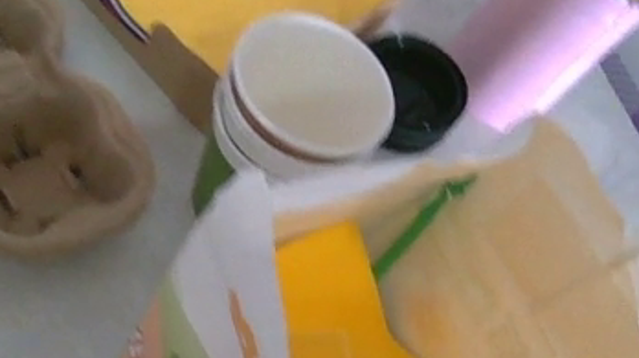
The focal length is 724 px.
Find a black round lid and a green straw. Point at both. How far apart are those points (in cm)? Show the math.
Black round lid: pixel (418, 91), depth ≈ 56.1 cm
Green straw: pixel (418, 227), depth ≈ 28.7 cm
Difference in the image plane ≈ 12.4 cm
Depth difference = 56.1 − 28.7 = 27.4 cm
Straight-line distance = √(difference in the image plane² + depth difference²) = √(12.4² + 27.4²) = 30.1 cm
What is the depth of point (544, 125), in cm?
23.4
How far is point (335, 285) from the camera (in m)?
0.286
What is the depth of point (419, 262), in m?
0.305
